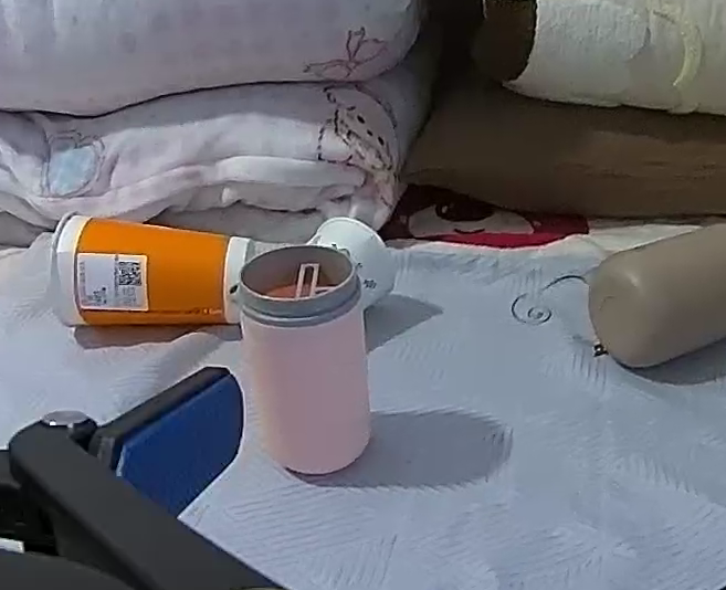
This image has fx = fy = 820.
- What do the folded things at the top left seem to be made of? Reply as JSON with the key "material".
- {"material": "fabric"}
- The surface at (557, 203) farther than the surface at (118, 278) by? (Unit: inches) Answer in a sentence.
- The surface at (557, 203) sits deeper in the scene than the surface at (118, 278), by 7.6 inches.
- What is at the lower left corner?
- Part of a black and blue gripper
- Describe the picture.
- An open pink container with a grey rim stands on a pale quilted cloth, with an orange and white cup lying behind it, a rounded taupe object at the right, folded bedding in the background and part of a black and blue gripper at the lower left.
- Range to the pink cup at (304, 359)? (Unit: inches) Answer in a sentence.
- The depth of the pink cup at (304, 359) is 16.0 inches.
- What's the depth of the surface at (269, 185) in this frame? (Unit: inches) Answer in a sentence.
- By my estimate, the surface at (269, 185) is 26.1 inches from the camera.
